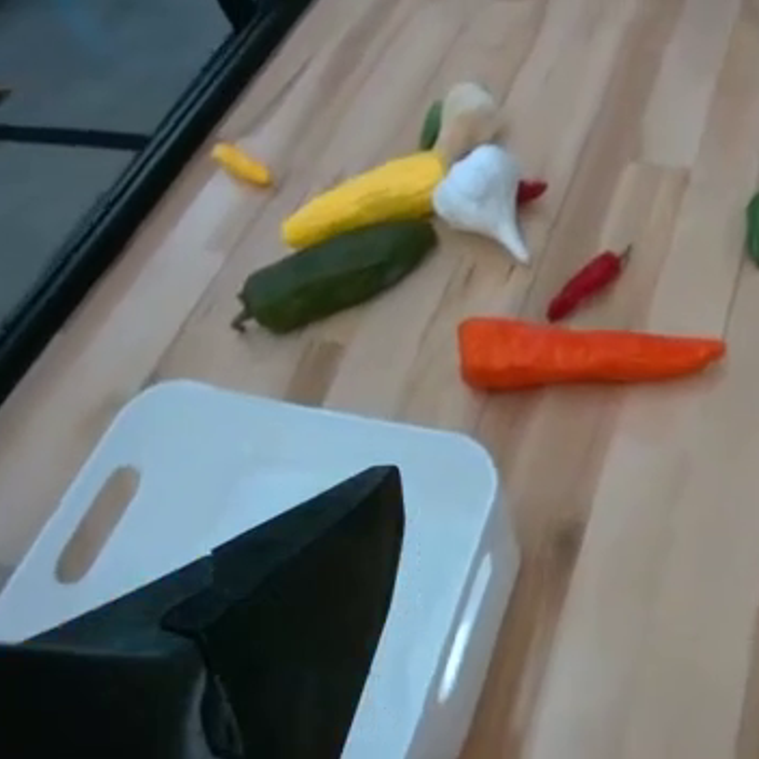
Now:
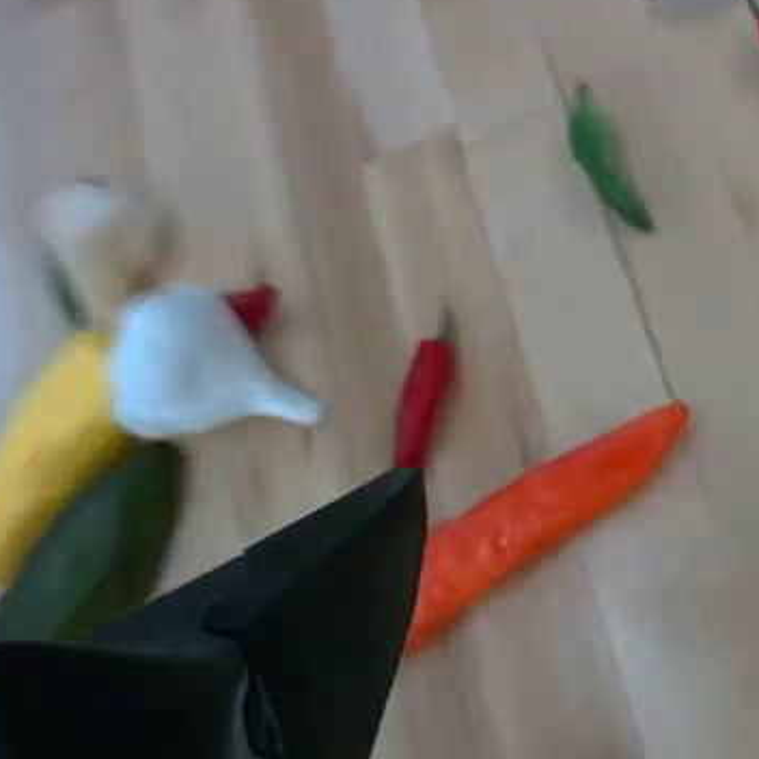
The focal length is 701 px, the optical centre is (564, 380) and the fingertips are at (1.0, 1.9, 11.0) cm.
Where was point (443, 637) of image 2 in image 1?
[523, 391]
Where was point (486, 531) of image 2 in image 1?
[585, 344]
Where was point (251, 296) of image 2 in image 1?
[534, 184]
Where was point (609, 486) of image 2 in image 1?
[662, 363]
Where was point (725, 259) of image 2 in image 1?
out of view
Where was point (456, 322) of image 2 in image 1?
[630, 257]
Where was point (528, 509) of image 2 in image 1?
[613, 348]
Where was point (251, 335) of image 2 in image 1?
[517, 203]
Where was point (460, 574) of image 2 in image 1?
[560, 358]
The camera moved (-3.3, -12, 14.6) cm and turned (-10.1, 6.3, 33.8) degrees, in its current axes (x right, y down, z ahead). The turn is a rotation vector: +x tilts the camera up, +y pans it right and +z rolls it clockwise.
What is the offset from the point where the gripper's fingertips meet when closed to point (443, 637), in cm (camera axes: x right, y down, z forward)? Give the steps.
Same point in image 1: (523, 391)
Lens distortion: small
Without the rotation = (523, 391) rotated by (10.1, -6.3, -33.8) degrees = (426, 317)
Shift in y = 317 - 637 = -320 px
Pixels from centre = 317 - 380 = -63 px
Depth = (focal length * move down - pixels from centre * move ahead) / shift = (701 * (-12) - (-63) * 14.6) / (-320) = (-8412 - (-919.8)) / (-320) = -7492.2 / (-320) = 23.4 cm
Right of the camera = (x - centre x) * depth / focal length = (443 - 564) * 23.4 / 701 = -4.0 cm
Down from the camera = (y - centre y) * depth / focal length = (637 - 380) * 23.4 / 701 = 8.6 cm
Offset = (right, down, depth) - fingertips = (-4.0, 8.6, 23.4) - (1.0, 1.9, 11.0) = (-5.0, 6.7, 12.4) cm
Would closing now pinch that exact spot? no
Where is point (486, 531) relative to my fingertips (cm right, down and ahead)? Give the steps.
Same point in image 1: (585, 344)
Lens distortion: small
Without the rotation = (585, 344) rotated by (10.1, -6.3, -33.8) degrees = (451, 241)
Shift in y = 241 - 531 = -290 px
Pixels from centre = 241 - 380 = -139 px
Depth = (focal length * move down - pixels from centre * move ahead) / shift = (701 * (-12) - (-139) * 14.6) / (-290) = (-8412 - (-2029.4)) / (-290) = -6382.6 / (-290) = 22.0 cm
Right of the camera = (x - centre x) * depth / focal length = (486 - 564) * 22.0 / 701 = -2.4 cm
Down from the camera = (y - centre y) * depth / focal length = (531 - 380) * 22.0 / 701 = 4.7 cm
Offset = (right, down, depth) - fingertips = (-2.4, 4.7, 22.0) - (1.0, 1.9, 11.0) = (-3.4, 2.8, 11.0) cm
Would closing now pinch that exact spot? no
